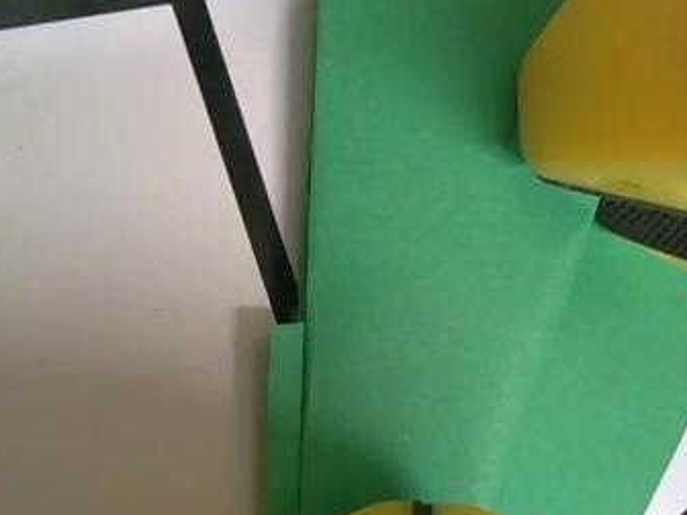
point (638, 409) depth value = 11.9 centimeters.
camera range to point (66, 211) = 8.1 centimeters.
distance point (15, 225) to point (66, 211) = 0.5 centimeters.
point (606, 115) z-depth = 7.6 centimeters.
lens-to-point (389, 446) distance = 9.3 centimeters.
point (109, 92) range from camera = 8.3 centimeters.
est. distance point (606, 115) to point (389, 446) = 4.4 centimeters.
